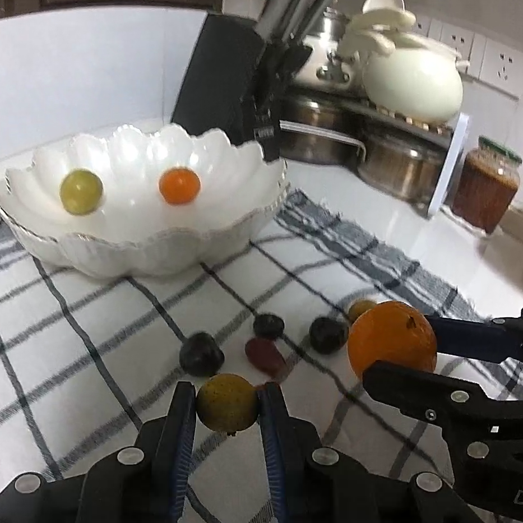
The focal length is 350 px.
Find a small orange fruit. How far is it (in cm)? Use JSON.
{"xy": [179, 185], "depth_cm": 35.2}
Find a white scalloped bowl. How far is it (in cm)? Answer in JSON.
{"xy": [142, 251], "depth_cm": 22.1}
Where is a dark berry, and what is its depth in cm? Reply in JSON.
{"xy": [269, 325], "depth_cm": 24.5}
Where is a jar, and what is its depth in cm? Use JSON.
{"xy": [486, 184], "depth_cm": 38.8}
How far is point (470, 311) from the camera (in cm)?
28.6
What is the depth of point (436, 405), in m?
0.10
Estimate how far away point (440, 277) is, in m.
0.33
